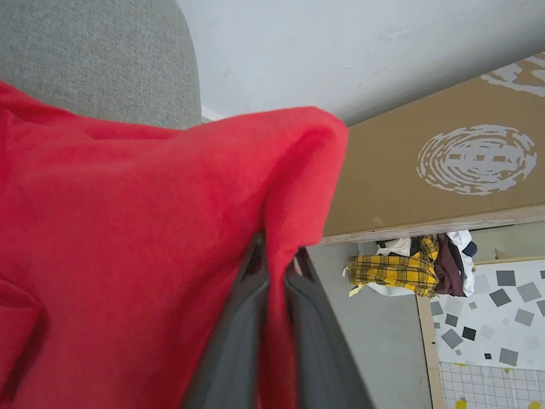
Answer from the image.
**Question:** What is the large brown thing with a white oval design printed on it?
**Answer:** A cardboard box

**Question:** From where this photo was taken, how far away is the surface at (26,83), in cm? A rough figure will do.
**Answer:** 15 centimetres

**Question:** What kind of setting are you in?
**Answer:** You're indoors, in a room with a pale wall and a smooth grey floor.

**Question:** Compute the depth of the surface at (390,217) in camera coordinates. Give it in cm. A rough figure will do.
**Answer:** 57 centimetres

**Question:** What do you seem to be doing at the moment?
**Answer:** Picking up or moving a red cloth

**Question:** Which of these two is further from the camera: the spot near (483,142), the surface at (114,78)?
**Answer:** the spot near (483,142)

